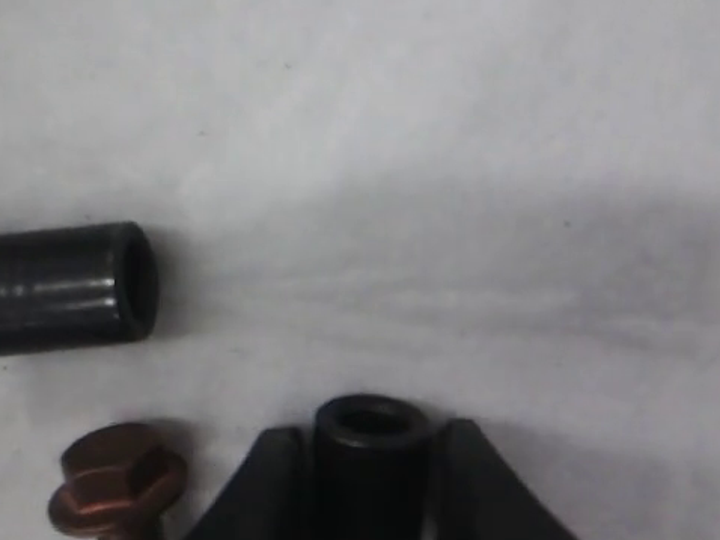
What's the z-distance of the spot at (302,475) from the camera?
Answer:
I'd say 104mm.
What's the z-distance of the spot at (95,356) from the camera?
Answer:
I'd say 119mm.
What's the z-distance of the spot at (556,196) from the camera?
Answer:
I'd say 113mm.
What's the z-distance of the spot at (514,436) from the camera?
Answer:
I'd say 122mm.
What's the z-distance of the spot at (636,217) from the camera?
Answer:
I'd say 113mm.
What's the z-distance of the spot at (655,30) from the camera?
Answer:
I'd say 107mm.
